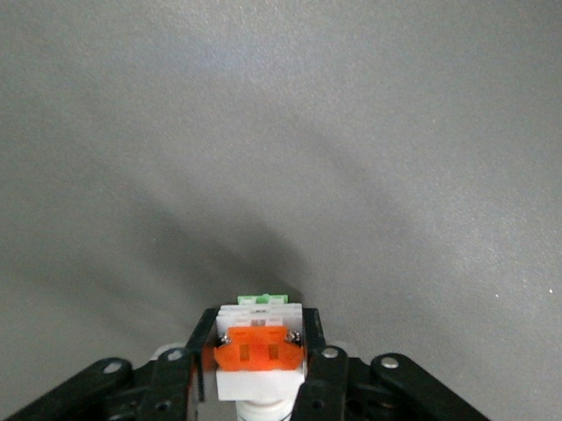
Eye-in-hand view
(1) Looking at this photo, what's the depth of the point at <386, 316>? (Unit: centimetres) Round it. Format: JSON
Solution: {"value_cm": 16}
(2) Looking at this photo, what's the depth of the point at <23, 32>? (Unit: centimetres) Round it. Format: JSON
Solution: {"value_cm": 14}
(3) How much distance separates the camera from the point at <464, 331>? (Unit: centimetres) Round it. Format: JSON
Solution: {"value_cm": 16}
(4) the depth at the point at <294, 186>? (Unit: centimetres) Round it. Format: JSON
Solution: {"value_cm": 15}
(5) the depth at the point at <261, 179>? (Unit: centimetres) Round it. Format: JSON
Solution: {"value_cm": 15}
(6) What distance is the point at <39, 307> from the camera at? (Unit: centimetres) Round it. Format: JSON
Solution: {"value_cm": 17}
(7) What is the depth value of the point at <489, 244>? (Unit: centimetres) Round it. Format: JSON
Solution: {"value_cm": 15}
